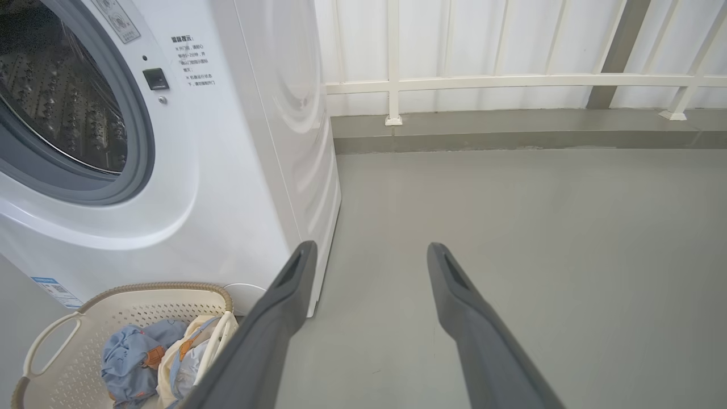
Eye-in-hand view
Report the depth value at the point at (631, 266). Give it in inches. 23 in
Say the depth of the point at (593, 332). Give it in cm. 49 cm
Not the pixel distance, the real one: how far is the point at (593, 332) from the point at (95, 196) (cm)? 85 cm
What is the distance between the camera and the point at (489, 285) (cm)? 59 cm
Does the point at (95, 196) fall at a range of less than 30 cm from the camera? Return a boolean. false
